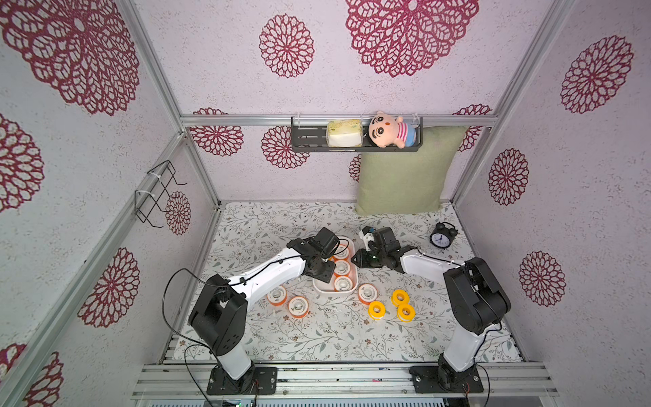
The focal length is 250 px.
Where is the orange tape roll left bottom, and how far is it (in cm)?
(298, 307), 90.0 cm
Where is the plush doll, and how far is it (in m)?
(385, 130), 0.859 m
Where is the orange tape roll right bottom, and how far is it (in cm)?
(367, 293), 93.3 cm
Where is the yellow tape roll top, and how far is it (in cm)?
(399, 296), 91.7 cm
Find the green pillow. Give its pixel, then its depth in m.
(390, 182), 1.032 m
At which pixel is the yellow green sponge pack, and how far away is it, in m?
(340, 133), 0.923 m
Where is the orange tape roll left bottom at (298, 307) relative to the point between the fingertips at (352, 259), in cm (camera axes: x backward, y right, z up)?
6.5, -20.1, -16.0
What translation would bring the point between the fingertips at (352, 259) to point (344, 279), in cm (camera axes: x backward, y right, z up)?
1.8, -3.1, -7.0
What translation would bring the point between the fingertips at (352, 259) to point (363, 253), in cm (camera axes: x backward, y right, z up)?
9.6, 2.8, 3.6
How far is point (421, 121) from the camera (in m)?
0.931
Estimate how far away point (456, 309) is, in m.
0.528
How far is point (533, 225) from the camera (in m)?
0.824
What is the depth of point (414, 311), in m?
0.880
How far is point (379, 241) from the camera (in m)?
0.795
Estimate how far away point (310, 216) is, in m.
1.187
